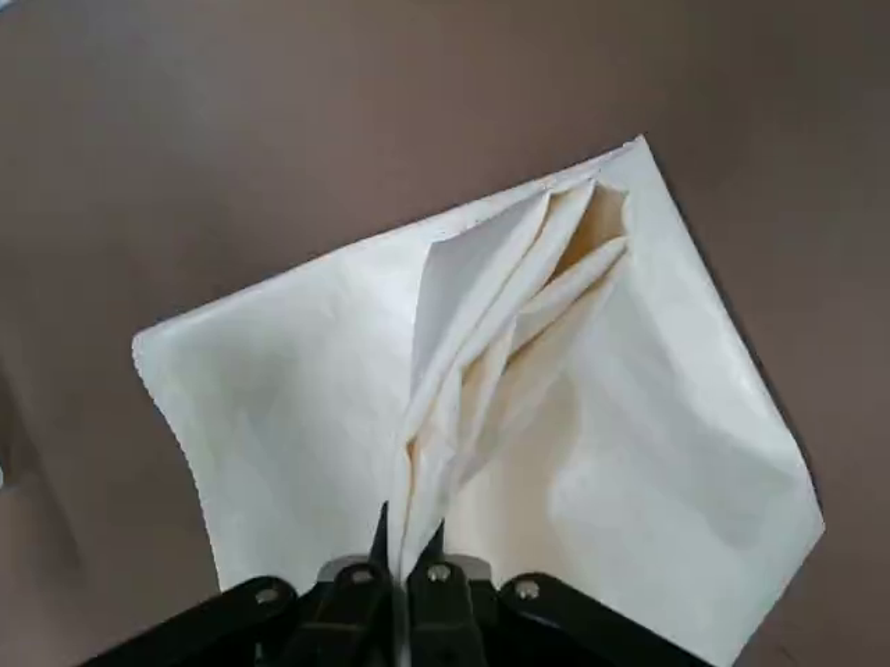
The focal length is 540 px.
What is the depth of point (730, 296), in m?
0.315
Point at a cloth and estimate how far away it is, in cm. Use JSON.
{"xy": [520, 364], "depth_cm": 13.6}
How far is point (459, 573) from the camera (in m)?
0.110
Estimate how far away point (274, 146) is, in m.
0.373
